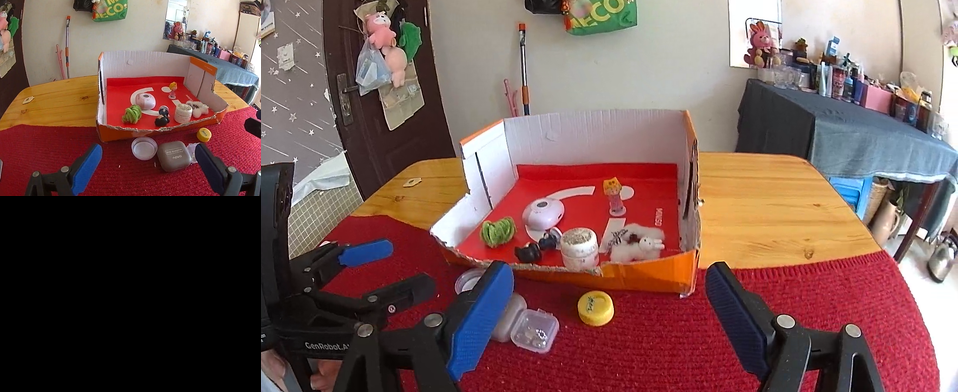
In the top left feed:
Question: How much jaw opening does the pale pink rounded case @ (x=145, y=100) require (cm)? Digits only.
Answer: 4.5

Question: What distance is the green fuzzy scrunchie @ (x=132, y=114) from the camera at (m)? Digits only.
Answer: 0.209

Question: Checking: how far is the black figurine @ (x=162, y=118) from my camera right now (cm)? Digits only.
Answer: 22.0

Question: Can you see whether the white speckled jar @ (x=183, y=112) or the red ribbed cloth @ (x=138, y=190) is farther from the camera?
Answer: white speckled jar

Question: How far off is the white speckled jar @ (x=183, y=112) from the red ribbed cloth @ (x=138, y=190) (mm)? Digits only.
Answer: 162

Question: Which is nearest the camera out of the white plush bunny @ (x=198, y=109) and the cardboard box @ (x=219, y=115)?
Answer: cardboard box

